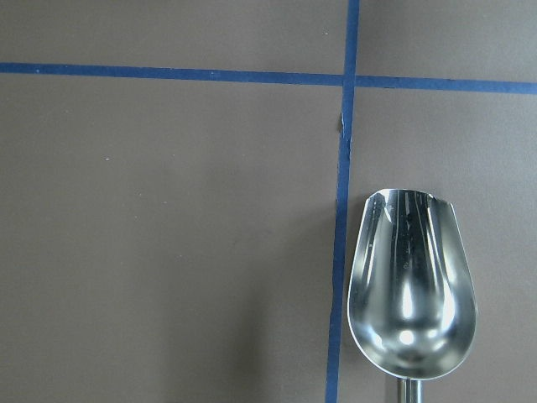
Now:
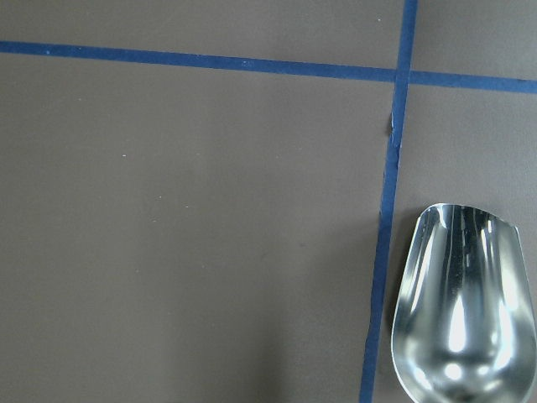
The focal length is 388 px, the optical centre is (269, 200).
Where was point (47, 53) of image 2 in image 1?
[37, 71]
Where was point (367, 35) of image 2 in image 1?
[317, 47]
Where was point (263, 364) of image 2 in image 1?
[238, 343]
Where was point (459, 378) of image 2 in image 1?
[411, 342]
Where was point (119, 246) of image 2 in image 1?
[104, 241]
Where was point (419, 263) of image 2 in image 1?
[369, 242]
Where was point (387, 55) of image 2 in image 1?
[335, 63]
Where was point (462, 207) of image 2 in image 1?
[406, 191]
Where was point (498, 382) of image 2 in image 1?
[444, 342]
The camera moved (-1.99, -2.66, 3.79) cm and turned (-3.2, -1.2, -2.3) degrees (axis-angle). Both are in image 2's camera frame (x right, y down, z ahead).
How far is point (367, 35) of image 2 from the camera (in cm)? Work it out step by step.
Match in image 1: (317, 47)
Lens distortion: small
With the camera's turn undone = (317, 47) rotated by (3.2, 1.2, 2.3) degrees = (333, 23)
Parallax in x = 333 - 367 = -34 px
Pixels from centre = 333 - 269 = 64 px
Depth = (focal length * move right - pixels from centre * move ahead) / parallax = (388 * (-1.99) - 64 * 3.79) / (-34) = (-772.12 - 242.56) / (-34) = -1014.68 / (-34) = 29.8 cm
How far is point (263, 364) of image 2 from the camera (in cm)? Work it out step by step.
Match in image 1: (238, 343)
Lens distortion: small
With the camera's turn undone = (238, 343) rotated by (3.2, 1.2, 2.3) degrees = (241, 318)
Parallax in y = 318 - 364 = -46 px
Pixels from centre = 318 - 200 = 118 px
Depth = (focal length * move down - pixels from centre * move ahead) / parallax = (388 * (-2.66) - 118 * 3.79) / (-46) = (-1032.08 - 447.22) / (-46) = -1479.3 / (-46) = 32.2 cm
